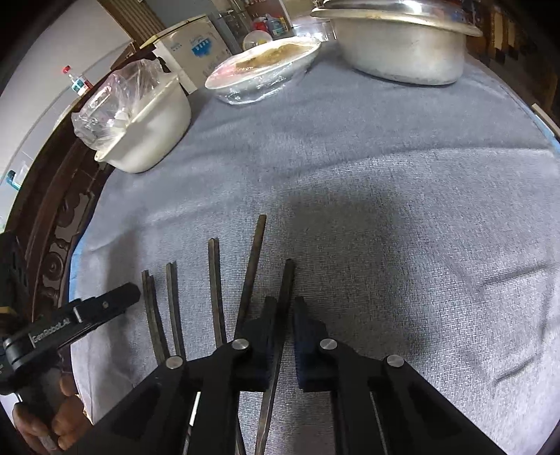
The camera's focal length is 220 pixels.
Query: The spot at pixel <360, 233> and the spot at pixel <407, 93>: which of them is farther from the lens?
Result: spot at pixel <407, 93>
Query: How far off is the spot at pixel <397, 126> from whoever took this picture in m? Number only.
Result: 0.144
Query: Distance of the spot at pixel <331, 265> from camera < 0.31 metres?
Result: Yes.
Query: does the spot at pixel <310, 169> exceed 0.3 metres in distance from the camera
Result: No.
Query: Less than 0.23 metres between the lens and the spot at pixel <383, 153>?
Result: Yes.
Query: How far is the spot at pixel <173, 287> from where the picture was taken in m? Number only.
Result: 0.160
